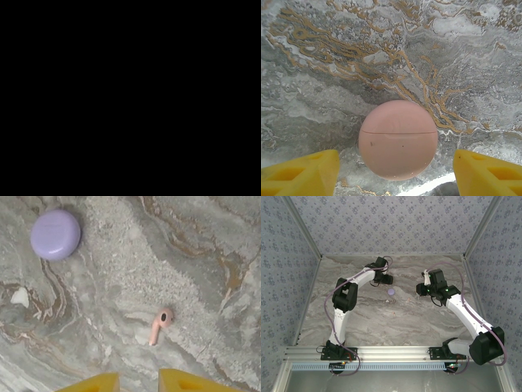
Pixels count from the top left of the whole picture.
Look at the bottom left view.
* **the pink earbud @ <158, 326> depth from viewpoint:** 27.7 cm
* **3D dist the lilac case @ <55, 235> to the point at <116, 266>:** 6.3 cm
* **the point at <116, 266> z distance from camera:** 30.1 cm
* **camera-nearest of the point at <228, 359> and the lilac case @ <55, 235>:** the point at <228, 359>
